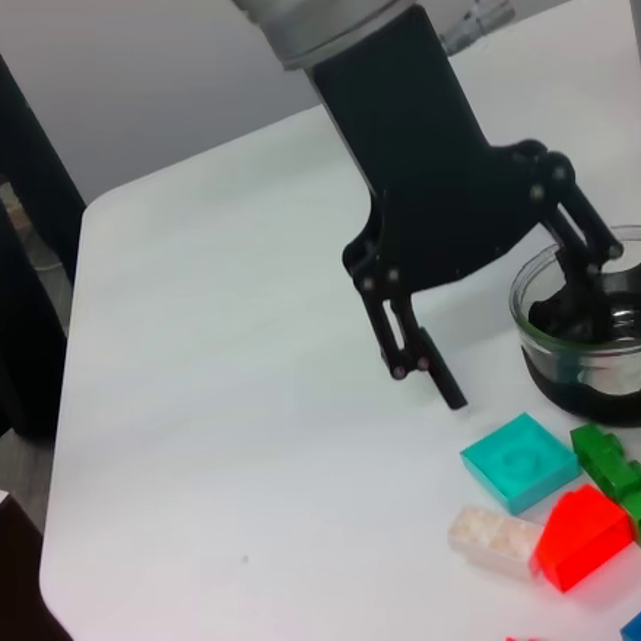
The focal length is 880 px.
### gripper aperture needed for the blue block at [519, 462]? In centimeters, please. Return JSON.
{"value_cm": 3.3}

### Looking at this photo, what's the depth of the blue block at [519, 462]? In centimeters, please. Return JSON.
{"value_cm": 33.3}

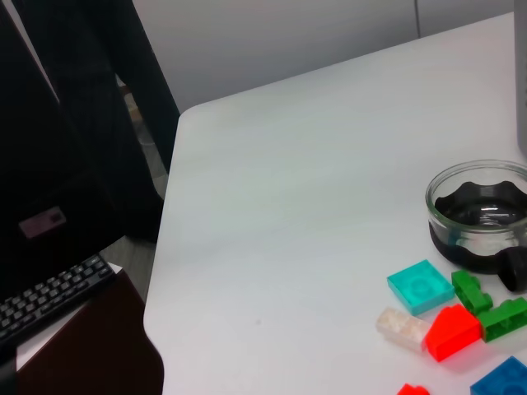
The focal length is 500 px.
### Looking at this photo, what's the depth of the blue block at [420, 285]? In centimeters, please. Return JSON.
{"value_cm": 33.4}

